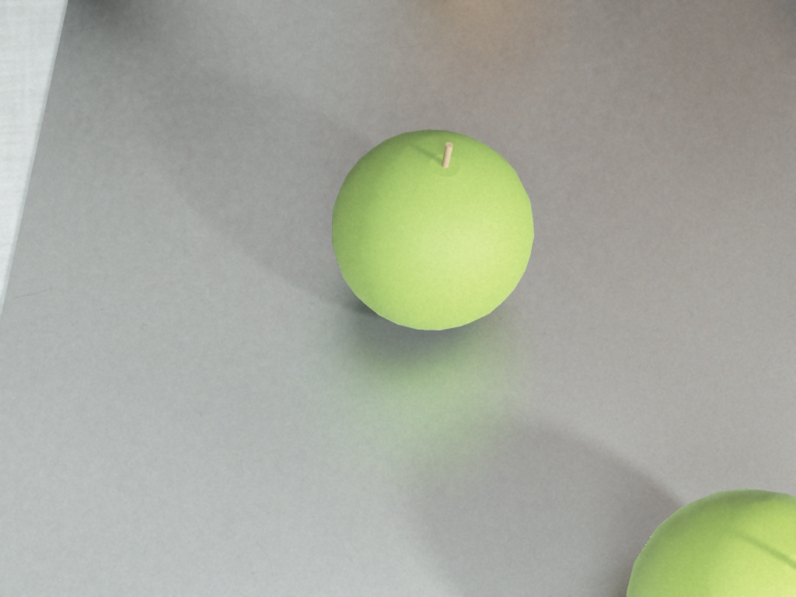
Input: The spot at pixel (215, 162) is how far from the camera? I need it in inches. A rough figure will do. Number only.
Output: 18
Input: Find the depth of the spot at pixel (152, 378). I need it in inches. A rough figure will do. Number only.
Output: 15
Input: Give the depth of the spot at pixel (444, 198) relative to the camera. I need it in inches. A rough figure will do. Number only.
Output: 14
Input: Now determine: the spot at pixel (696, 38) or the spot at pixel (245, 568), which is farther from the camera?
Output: spot at pixel (696, 38)
